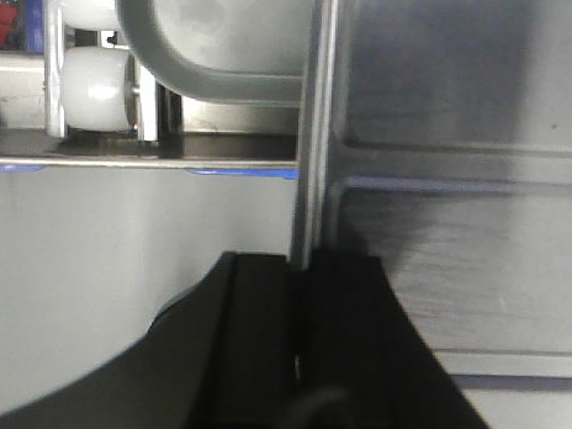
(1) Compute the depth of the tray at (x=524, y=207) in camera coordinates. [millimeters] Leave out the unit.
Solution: 135
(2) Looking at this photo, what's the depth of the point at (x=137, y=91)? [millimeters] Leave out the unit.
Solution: 249
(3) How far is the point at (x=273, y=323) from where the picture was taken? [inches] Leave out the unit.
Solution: 3.7
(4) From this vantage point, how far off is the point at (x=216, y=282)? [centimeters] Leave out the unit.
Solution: 10.5
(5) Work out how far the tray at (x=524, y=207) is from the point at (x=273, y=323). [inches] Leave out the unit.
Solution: 2.7
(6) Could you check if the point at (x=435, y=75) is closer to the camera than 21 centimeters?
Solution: yes
